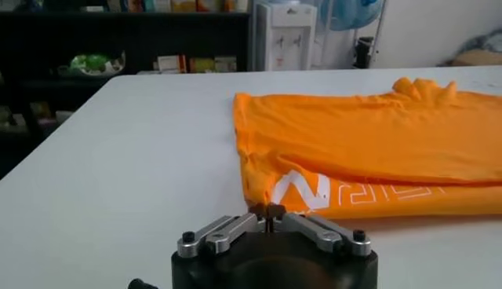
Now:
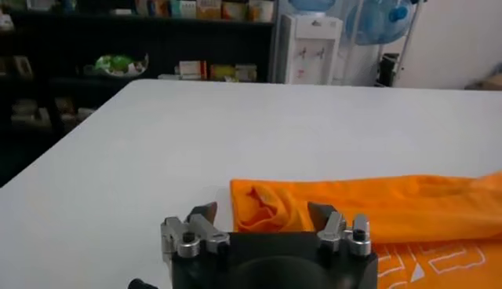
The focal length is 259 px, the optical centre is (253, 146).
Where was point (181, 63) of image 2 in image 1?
[159, 58]
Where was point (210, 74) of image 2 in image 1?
[190, 68]
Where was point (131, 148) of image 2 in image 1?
[120, 141]
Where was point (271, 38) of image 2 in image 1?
[248, 28]
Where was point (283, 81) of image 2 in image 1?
[263, 70]
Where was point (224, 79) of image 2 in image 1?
[204, 72]
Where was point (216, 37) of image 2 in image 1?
[193, 30]
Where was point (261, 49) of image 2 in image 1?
[239, 39]
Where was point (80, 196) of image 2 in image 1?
[77, 187]
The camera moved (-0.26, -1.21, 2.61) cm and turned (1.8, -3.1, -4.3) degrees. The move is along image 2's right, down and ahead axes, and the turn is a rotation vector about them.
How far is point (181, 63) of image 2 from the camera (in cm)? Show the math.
Same point in image 1: (159, 58)
Lens distortion: small
Without the rotation = (159, 58) rotated by (-1.8, 3.1, 4.3) degrees = (182, 62)
Disparity in x = 182 − 181 = 1 px, too small to triangulate
Depth ≈ 171.6 cm
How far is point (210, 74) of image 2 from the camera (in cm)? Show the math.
Same point in image 1: (190, 68)
Lens distortion: small
Without the rotation = (190, 68) rotated by (-1.8, 3.1, 4.3) degrees = (211, 74)
Disparity in x = 211 − 210 = 1 px, too small to triangulate
Depth ≈ 179.0 cm
